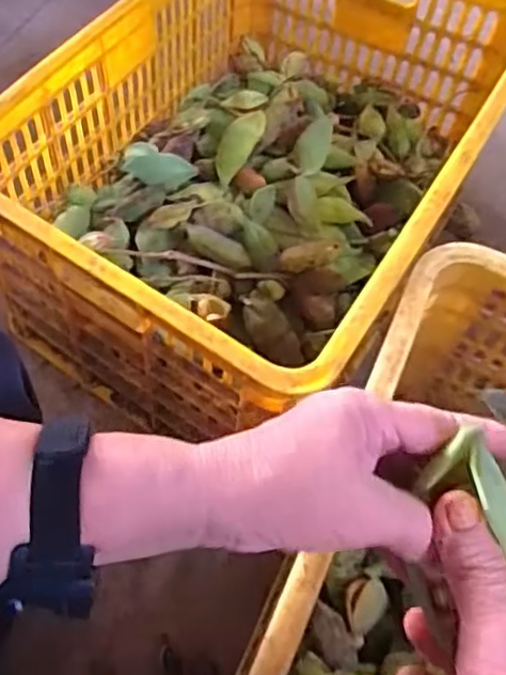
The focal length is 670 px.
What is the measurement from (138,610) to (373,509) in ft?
1.591

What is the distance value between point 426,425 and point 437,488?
27 mm

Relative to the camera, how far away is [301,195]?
2.396ft

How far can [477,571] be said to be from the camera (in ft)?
1.030

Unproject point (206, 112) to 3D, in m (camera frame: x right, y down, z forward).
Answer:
(-0.059, -0.276, 0.780)

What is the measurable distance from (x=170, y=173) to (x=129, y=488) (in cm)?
49.7

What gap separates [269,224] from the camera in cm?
72.4

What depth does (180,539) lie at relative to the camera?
1.014 feet

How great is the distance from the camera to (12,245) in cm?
61.8

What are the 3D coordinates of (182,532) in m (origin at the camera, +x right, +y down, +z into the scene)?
(-0.033, 0.080, 0.304)

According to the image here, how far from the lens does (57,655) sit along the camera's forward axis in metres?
0.686

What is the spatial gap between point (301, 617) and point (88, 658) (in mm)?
341

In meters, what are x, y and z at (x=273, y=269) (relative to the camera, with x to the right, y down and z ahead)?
(0.017, -0.077, 0.718)

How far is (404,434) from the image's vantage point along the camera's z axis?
32.7cm

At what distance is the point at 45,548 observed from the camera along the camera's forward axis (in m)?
0.298

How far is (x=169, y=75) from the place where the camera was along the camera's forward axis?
0.858 meters

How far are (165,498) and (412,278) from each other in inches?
13.08
